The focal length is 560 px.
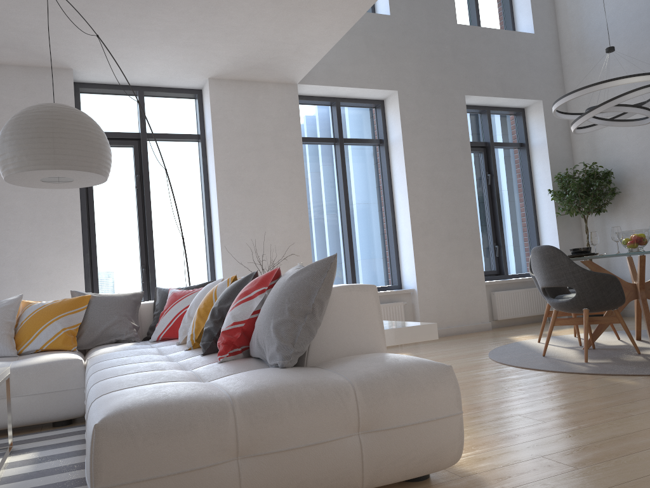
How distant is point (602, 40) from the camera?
7344mm

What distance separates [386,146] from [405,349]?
8.68 feet

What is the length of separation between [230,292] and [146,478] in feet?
4.67

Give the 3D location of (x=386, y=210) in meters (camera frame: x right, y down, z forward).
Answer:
(0.77, -0.42, 7.12)

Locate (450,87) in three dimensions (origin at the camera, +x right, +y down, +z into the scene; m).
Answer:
(1.59, -1.99, 7.15)

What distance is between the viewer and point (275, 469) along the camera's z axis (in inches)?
68.3

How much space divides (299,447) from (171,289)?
289 cm

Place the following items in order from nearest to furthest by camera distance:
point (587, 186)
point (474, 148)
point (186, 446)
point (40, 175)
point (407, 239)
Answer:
point (186, 446) → point (40, 175) → point (407, 239) → point (587, 186) → point (474, 148)

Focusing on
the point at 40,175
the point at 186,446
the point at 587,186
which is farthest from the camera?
the point at 587,186

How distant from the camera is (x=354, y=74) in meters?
6.61

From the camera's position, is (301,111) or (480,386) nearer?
(480,386)

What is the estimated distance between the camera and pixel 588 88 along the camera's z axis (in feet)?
14.5

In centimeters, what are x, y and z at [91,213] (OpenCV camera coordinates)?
(-238, -31, 572)

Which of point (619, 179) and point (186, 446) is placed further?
point (619, 179)

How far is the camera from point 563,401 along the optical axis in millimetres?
3037

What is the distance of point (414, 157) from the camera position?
269 inches

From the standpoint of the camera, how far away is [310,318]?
220 cm

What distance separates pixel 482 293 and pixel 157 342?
4.30 meters

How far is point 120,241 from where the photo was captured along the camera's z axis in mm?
5850

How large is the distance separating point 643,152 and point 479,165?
1974mm

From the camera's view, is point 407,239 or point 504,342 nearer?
point 504,342

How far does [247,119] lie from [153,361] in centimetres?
368

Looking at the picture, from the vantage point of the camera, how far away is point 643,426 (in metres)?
2.46
